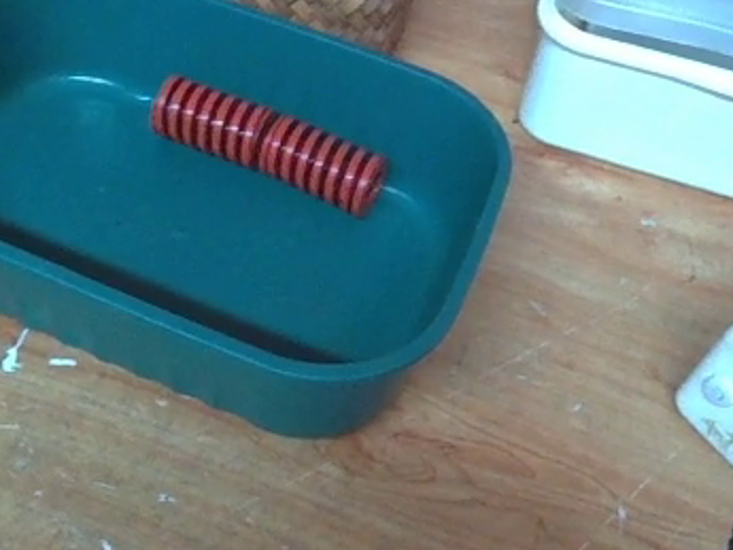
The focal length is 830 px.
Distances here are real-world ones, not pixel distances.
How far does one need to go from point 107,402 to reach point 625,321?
0.716 feet

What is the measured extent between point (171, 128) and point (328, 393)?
17.1 cm

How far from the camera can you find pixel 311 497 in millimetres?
290

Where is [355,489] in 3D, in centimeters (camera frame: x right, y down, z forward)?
(-0.4, 7.6, 29.5)

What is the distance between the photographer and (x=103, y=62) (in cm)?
39.2

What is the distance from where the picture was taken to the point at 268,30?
35.4cm

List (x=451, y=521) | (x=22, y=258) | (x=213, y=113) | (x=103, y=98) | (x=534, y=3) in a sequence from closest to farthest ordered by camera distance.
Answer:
(x=22, y=258), (x=451, y=521), (x=213, y=113), (x=103, y=98), (x=534, y=3)

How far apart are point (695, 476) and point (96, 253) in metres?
0.252

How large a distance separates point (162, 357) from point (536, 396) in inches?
5.84

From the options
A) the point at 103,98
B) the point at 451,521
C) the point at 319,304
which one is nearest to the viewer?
the point at 451,521

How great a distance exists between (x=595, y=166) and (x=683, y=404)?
0.466 feet

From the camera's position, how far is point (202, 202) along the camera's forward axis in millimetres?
363

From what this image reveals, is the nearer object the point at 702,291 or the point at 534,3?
the point at 702,291

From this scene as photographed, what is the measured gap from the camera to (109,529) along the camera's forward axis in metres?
0.272

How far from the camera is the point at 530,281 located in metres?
0.370

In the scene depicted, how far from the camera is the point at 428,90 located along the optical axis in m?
0.344

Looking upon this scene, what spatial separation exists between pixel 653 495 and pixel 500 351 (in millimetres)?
78

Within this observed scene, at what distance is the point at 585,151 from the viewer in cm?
42.2

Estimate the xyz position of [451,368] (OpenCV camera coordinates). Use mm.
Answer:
(34, 37, 334)

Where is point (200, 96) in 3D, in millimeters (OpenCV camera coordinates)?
(-75, -81, 368)

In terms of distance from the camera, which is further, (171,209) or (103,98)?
(103,98)

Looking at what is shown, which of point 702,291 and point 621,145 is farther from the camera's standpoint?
point 621,145

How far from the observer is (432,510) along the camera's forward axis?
0.968ft
